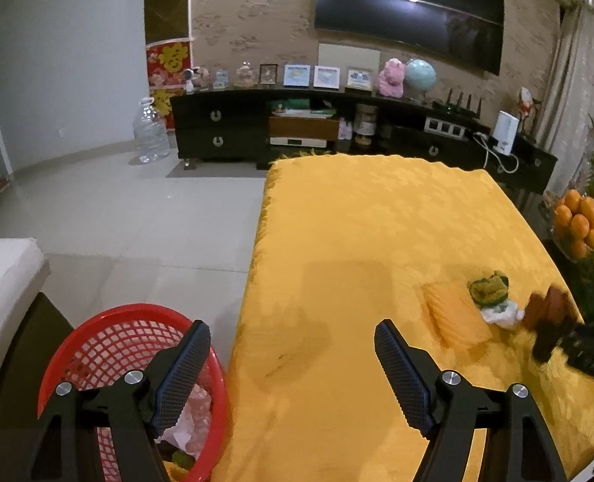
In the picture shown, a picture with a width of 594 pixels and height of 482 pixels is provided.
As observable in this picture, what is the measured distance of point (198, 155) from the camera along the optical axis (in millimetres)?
1313

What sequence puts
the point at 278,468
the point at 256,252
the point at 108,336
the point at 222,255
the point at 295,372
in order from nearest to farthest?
the point at 278,468, the point at 295,372, the point at 108,336, the point at 256,252, the point at 222,255

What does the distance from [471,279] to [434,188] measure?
0.248 meters

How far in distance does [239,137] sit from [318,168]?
3.031 ft

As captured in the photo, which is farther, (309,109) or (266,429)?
(309,109)

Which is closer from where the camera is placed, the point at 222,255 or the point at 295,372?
the point at 295,372

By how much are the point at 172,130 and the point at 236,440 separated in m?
1.929

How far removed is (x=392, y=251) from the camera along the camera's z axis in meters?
0.325

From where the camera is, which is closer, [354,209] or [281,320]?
[281,320]

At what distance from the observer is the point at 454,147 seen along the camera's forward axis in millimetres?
1151

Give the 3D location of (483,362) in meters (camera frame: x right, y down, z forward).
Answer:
(0.191, 0.120, 0.201)

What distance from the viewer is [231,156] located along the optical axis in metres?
1.327

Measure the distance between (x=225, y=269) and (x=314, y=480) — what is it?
74.3cm

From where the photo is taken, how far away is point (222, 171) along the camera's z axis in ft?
4.449

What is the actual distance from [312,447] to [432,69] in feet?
5.172

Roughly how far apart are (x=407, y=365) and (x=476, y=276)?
0.978 ft

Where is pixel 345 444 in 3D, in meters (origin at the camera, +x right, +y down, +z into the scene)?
(0.037, 0.150, 0.153)

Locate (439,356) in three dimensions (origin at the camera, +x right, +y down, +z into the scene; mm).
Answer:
(137, 108, 211)

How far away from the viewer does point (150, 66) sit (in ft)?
4.262

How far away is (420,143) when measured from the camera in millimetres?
1166

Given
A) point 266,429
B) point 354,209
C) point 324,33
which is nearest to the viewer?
point 266,429

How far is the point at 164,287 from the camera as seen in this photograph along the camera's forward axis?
0.754 metres

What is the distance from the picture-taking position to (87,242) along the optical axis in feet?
2.963
